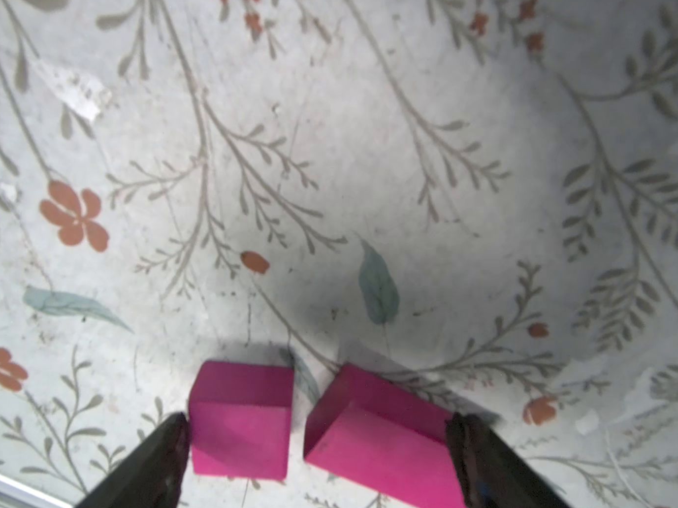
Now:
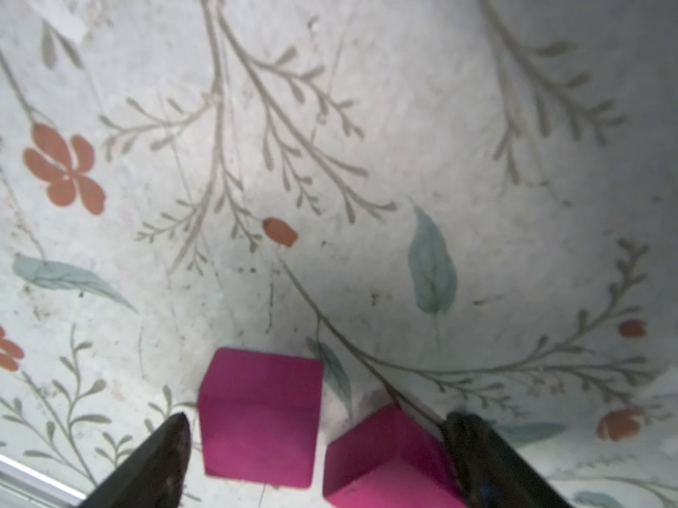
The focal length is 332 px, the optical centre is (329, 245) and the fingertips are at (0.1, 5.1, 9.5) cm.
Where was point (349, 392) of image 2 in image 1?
[318, 394]
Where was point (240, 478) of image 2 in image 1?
[224, 475]
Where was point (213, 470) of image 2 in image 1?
[201, 471]
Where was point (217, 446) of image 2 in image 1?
[204, 448]
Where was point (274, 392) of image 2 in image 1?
[253, 397]
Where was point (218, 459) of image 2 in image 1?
[205, 460]
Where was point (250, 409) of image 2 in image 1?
[232, 413]
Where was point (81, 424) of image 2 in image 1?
[78, 438]
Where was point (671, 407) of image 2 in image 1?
[577, 393]
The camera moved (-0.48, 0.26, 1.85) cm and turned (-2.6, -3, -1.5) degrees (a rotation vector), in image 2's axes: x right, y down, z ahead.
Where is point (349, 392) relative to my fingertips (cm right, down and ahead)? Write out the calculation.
In image 1: (318, 394)
Lens distortion: small
With the camera's turn undone = (318, 394) rotated by (2.6, 3, 1.5) degrees = (332, 376)
Shift in x = 332 - 349 = -17 px
Pixels from centre = 332 - 329 = 3 px
Depth = (focal length × move right - pixels from centre × move ahead) / shift = (332 × (-0.48) - 3 × 1.85) / (-17) = (-159.36 - 5.55) / (-17) = -164.91 / (-17) = 9.7 cm
Right of the camera ≈ 0.6 cm
Down from the camera ≈ 4.0 cm
Offset = (right, down, depth) - fingertips = (0.6, 4.0, 9.7) - (0.1, 5.1, 9.5) = (0.5, -1.1, 0.2) cm
Between the fingers? maybe
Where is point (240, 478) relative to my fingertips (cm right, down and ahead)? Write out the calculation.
In image 1: (224, 475)
Lens distortion: small
With the camera's turn undone = (224, 475) rotated by (2.6, 3, 1.5) degrees = (240, 448)
Shift in y = 448 - 478 = -30 px
Pixels from centre = 448 - 245 = 203 px
Depth = (focal length × move down - pixels from centre × move ahead) / shift = (332 × 0.26 - 203 × 1.85) / (-30) = (86.32 - 375.55) / (-30) = -289.23 / (-30) = 9.6 cm
Right of the camera ≈ -2.6 cm
Down from the camera ≈ 6.4 cm
Offset = (right, down, depth) - fingertips = (-2.6, 6.4, 9.6) - (0.1, 5.1, 9.5) = (-2.7, 1.3, 0.1) cm
Between the fingers? maybe
